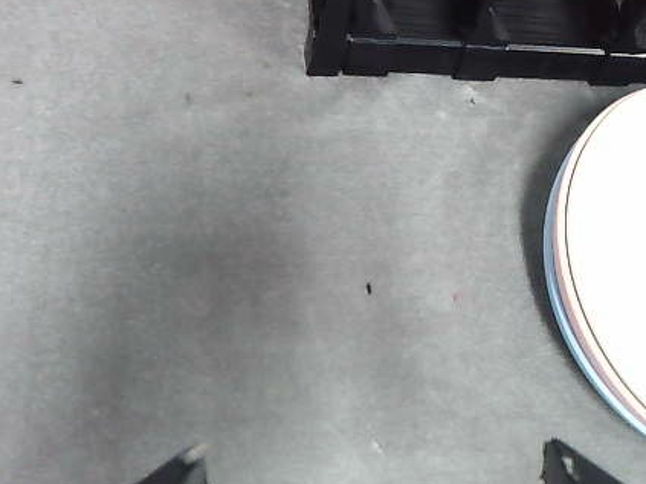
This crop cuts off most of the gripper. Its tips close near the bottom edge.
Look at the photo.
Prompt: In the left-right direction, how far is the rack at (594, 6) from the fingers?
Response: 4.7 inches right

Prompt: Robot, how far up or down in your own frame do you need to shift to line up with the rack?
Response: 3.4 inches up

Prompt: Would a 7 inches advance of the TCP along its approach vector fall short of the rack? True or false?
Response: true

